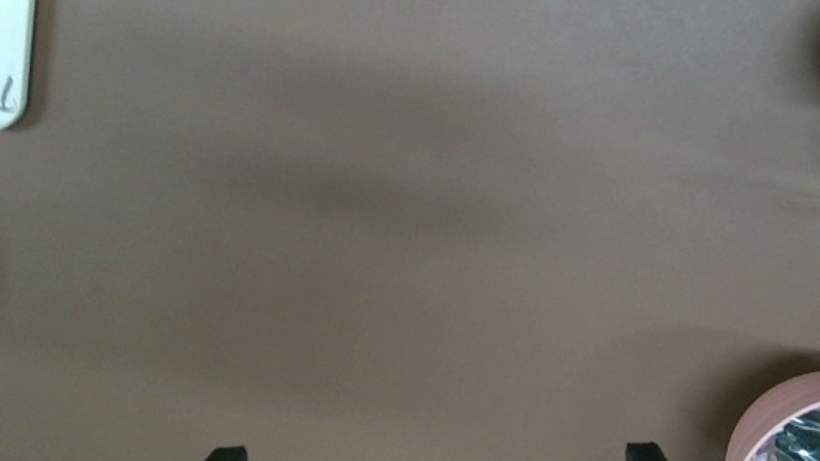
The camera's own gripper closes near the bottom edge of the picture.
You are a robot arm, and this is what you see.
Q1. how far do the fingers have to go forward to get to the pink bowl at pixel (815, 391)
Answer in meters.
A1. 0.308 meters

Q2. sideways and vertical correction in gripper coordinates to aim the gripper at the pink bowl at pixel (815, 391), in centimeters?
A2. right: 27.0 centimeters, then down: 10.7 centimeters

